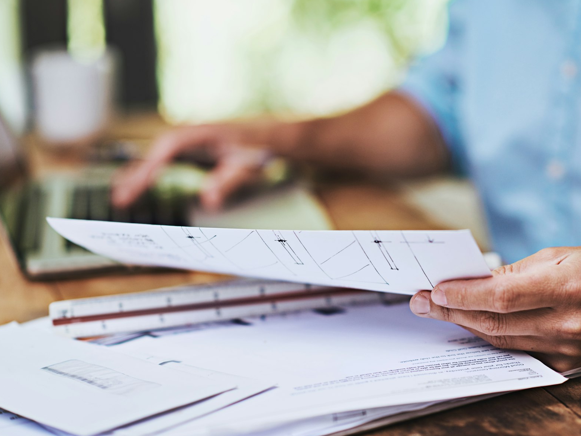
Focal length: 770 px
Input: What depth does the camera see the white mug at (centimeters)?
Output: 92.1 cm
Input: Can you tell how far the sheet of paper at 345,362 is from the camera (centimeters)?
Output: 41.4 cm
